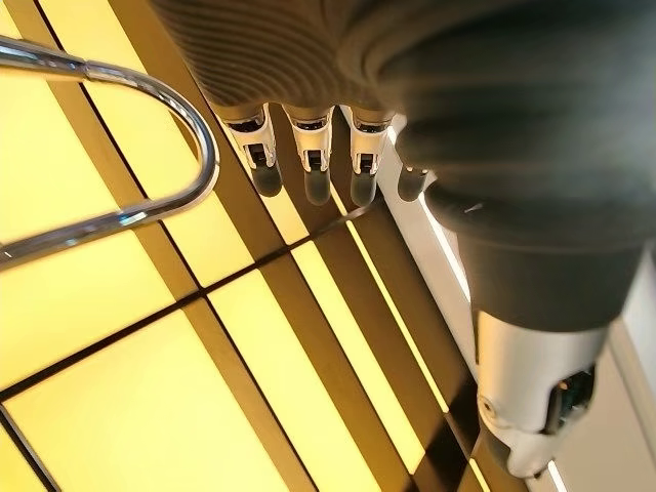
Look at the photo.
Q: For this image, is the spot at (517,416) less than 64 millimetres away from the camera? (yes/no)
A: No.
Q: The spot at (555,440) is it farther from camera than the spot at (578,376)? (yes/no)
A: Yes.
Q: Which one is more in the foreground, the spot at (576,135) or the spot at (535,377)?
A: The spot at (576,135).
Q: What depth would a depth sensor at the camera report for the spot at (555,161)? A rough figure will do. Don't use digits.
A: Forty-eight millimetres.
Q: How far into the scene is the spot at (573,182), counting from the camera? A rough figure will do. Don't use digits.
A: Fifty millimetres.
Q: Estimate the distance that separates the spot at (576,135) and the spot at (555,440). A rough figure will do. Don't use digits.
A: One hundred nine millimetres.
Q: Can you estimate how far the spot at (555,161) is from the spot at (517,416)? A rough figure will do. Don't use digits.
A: Ninety-four millimetres.
